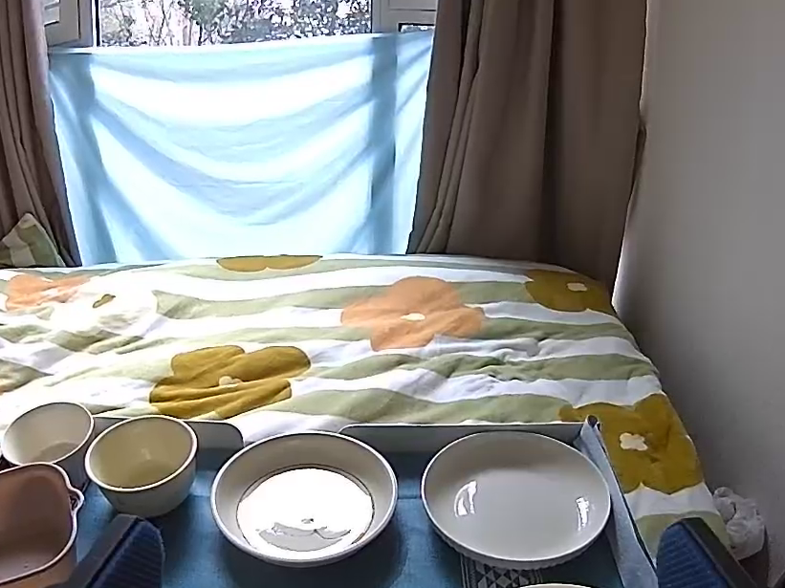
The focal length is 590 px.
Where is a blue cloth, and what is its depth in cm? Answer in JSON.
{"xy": [270, 146], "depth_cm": 162.4}
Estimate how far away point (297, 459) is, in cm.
59.4
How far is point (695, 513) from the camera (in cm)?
74.3
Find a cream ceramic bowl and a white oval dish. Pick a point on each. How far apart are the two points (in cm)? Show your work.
Cream ceramic bowl: pixel (142, 466), depth ≈ 56.6 cm
White oval dish: pixel (513, 496), depth ≈ 56.1 cm
Offset across the image ≈ 38.3 cm
Depth offset = 56.6 − 56.1 = 0.5 cm
Total distance = √(offset across the image² + depth offset²) = √(38.3² + 0.5²) = 38.3 cm
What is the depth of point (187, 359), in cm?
108.5
